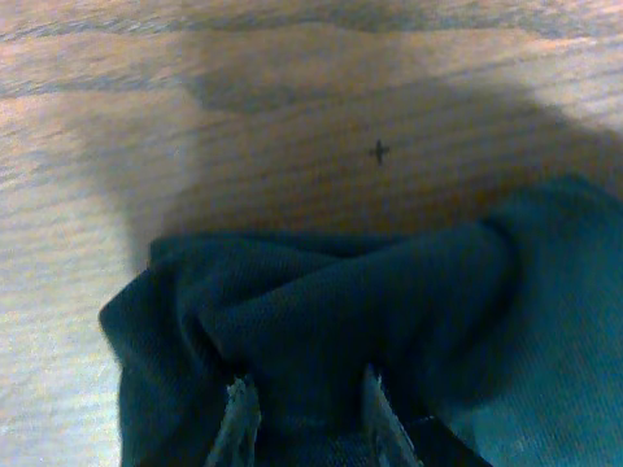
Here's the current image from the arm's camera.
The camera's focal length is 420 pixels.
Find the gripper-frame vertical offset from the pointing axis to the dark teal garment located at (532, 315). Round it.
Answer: 1 centimeter up
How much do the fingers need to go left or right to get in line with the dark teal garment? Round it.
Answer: 6 centimeters right
